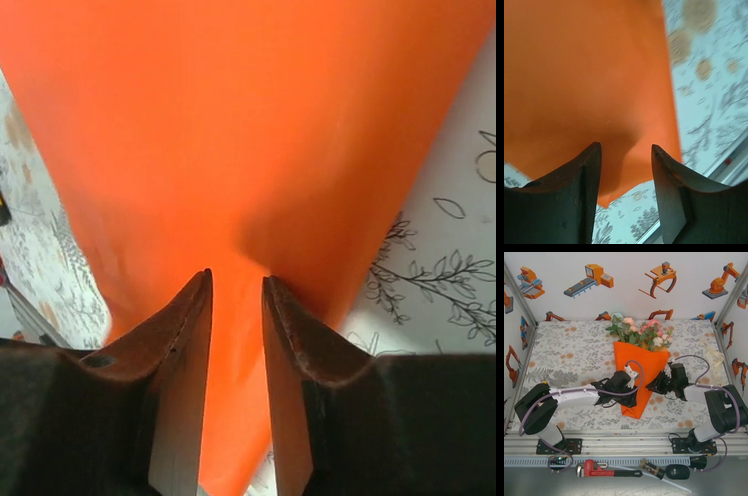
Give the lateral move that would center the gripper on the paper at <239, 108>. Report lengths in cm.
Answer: Right: 0.1 centimeters.
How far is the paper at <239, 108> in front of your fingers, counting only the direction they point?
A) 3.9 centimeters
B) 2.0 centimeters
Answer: A)
